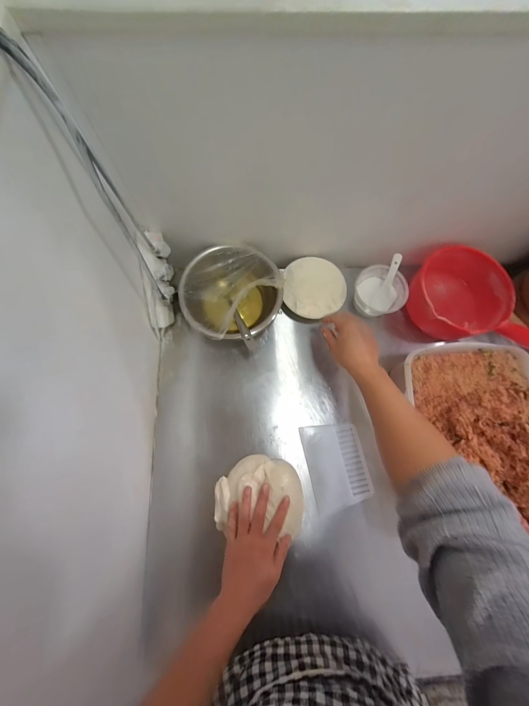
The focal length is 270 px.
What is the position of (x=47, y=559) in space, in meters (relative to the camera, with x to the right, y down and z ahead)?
(-0.253, 0.241, 0.319)

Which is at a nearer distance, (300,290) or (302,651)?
(302,651)

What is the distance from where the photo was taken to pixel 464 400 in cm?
57.3

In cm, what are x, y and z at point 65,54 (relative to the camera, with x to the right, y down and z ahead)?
(-21.5, -32.2, 29.6)

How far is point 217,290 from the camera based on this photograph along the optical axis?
0.617m

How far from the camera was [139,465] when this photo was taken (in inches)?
20.43

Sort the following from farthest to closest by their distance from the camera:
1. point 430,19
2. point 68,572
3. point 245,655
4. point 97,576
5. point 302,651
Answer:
point 245,655, point 302,651, point 97,576, point 68,572, point 430,19

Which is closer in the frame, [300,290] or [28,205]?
[28,205]

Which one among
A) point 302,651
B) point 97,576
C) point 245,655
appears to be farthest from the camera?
point 245,655

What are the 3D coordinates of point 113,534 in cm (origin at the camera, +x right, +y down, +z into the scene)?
(-23.4, 28.2, 42.6)

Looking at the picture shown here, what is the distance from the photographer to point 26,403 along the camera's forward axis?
1.006ft

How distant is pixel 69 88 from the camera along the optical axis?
0.320 metres

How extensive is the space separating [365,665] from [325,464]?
291mm

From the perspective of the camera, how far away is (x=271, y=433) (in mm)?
610

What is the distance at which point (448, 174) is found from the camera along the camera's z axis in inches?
22.39

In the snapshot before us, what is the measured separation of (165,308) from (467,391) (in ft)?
2.149

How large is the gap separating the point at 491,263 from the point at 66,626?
3.145ft

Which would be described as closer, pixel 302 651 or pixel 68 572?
pixel 68 572

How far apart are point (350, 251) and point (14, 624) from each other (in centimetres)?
83.8

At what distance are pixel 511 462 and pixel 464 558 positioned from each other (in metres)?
0.393

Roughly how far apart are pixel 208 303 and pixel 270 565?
509 mm

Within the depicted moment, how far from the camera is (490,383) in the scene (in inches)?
21.71

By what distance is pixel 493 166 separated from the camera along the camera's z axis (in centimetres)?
53.9
